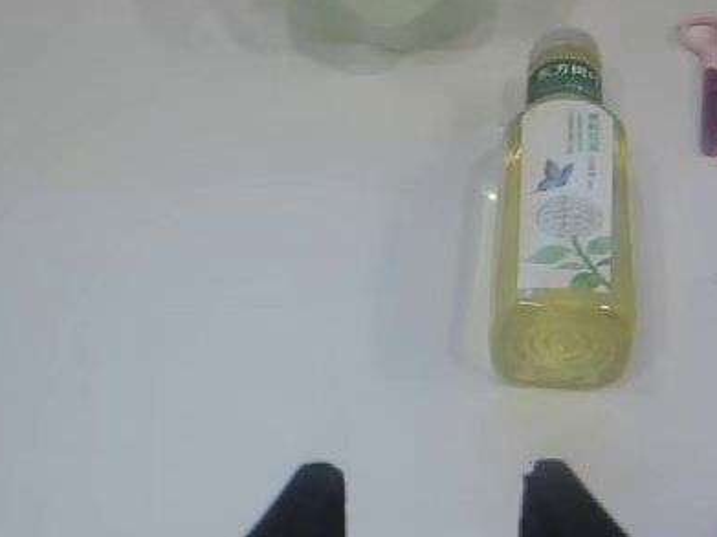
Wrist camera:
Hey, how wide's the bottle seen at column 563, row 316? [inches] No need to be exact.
Around 2 inches
